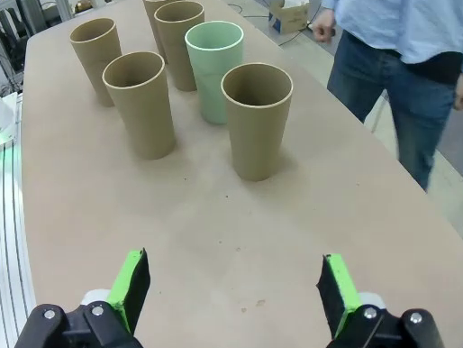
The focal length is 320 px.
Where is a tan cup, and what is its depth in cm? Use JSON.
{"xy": [138, 111], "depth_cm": 43.2}
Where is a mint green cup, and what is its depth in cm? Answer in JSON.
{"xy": [210, 55], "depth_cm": 44.0}
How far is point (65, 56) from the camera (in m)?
0.778
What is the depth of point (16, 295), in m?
0.523
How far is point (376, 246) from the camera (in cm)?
39.7
